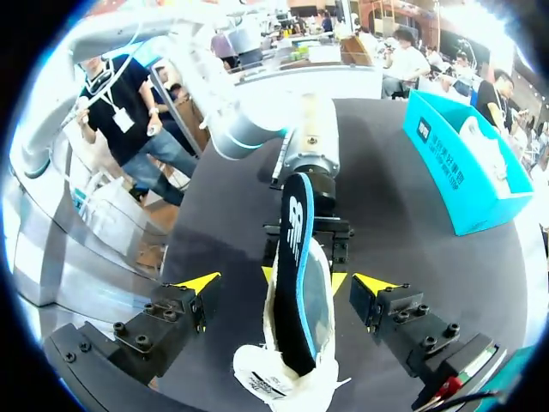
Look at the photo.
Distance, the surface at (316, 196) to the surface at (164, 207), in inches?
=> About 73.9 inches, straight-line.
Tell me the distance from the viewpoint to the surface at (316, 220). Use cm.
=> 25.7 centimeters.
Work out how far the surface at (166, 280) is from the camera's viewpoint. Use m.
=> Around 0.314 meters.
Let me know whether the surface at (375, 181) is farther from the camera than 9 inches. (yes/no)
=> yes
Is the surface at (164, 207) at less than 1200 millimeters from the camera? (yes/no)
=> no
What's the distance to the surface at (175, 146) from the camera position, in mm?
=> Roughly 867 millimeters from the viewpoint.
